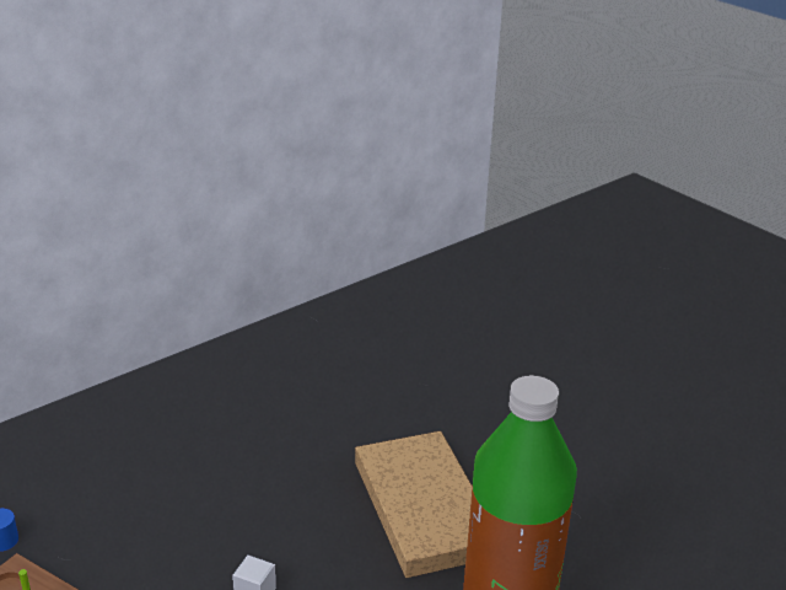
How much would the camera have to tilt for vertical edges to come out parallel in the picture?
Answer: 32°.
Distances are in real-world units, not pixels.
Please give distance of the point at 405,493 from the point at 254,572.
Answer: 14.6 centimeters.
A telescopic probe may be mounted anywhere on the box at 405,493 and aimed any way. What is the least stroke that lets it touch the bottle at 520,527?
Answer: 2.1 centimeters.
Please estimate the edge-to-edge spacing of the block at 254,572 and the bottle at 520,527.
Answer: 13.9 centimeters.
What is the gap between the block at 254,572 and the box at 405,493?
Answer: 9.6 centimeters.
